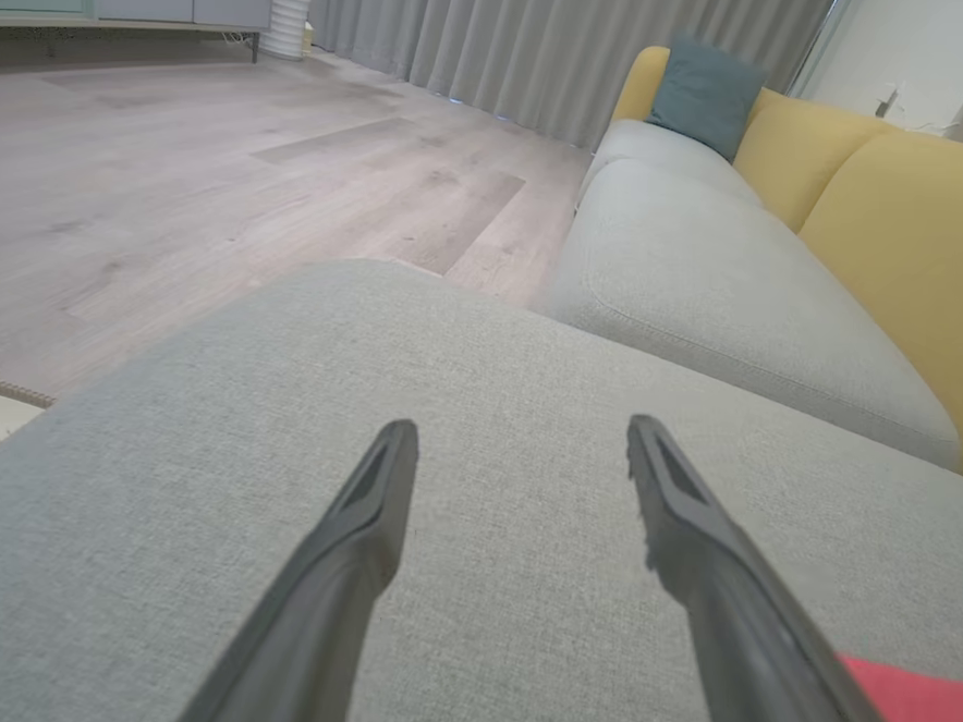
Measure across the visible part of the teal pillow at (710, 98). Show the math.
Real size ≈ 44.1 cm
Endpoints: (663, 78), (749, 115)
Size in pixels = sqrt((749 - 663)^2 + (115 - 78)^2) = 94 px
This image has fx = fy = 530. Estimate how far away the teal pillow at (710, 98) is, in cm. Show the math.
Depth = focal length * real size / size in pixels = 530 * 44.1 / 94 = 248.6 cm
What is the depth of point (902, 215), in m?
1.068
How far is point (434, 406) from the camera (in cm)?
32.2
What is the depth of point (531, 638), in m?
0.222
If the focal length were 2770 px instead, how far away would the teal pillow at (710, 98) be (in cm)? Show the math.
Depth = focal length * real size / size in pixels = 2770 * 44.1 / 94 = 1299.5 cm
